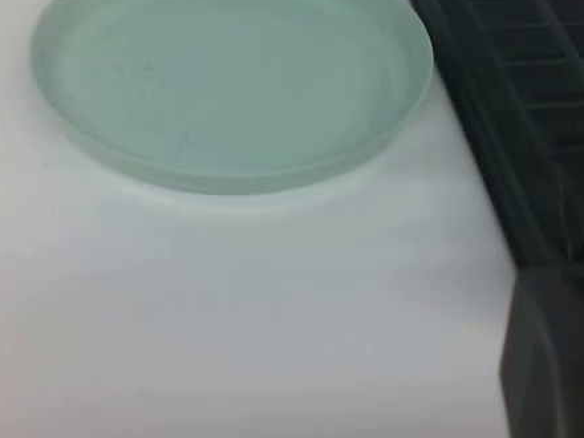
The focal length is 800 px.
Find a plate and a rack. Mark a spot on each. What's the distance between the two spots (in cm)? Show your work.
Plate: pixel (215, 67), depth ≈ 40.9 cm
Rack: pixel (540, 68), depth ≈ 41.0 cm
Offset in the image plane ≈ 16.5 cm
Depth offset = 41.0 − 40.9 = 0.1 cm
Straight-line distance = √(offset in the image plane² + depth offset²) = √(16.5² + 0.1²) = 16.5 cm
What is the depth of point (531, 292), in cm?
10.4
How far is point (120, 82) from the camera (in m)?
0.396
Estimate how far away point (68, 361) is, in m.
0.280
